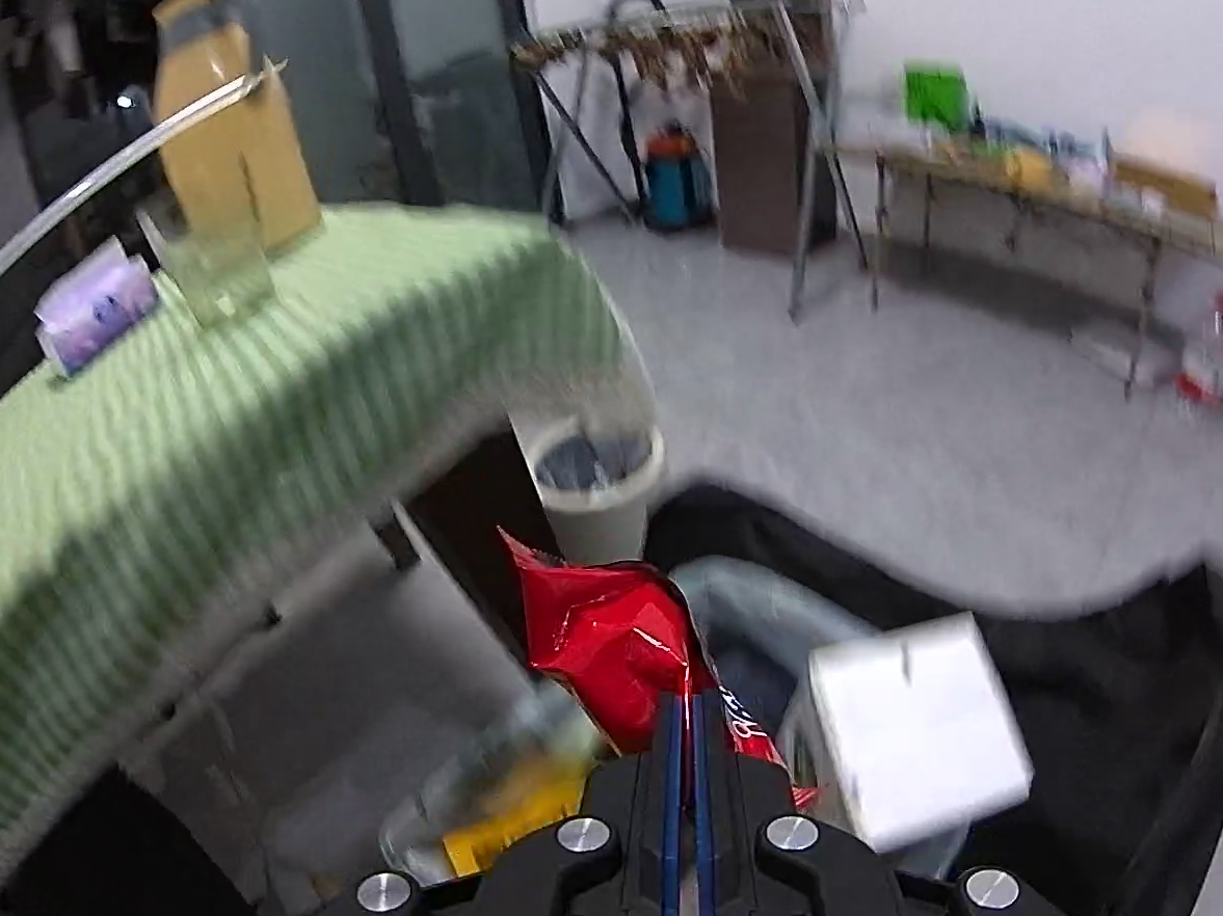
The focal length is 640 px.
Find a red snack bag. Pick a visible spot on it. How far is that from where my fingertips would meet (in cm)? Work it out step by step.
Where the fingertips would meet: pixel (692, 722), depth ~ 12.9 cm
Red snack bag: pixel (614, 632), depth ~ 14.2 cm
Ahead = object depth - fingertip depth = 14.2 - 12.9 = 1.3 cm
Right of the fingertips ~ -1.7 cm
Down from the fingertips ~ -1.7 cm
Distance = sqrt(ahead**2 + right**2 + down**2) = sqrt(1.3**2 + (-1.7)**2 + (-1.7)**2) = 2.7 cm
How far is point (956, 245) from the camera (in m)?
1.861
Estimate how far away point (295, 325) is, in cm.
28.6
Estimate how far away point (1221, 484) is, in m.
1.129
